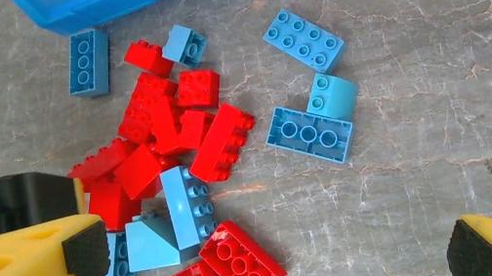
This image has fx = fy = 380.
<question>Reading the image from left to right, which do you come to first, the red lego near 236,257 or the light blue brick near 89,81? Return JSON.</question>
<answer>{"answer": "the light blue brick"}</answer>
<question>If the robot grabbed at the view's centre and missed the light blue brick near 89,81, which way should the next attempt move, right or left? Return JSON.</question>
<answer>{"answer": "left"}</answer>
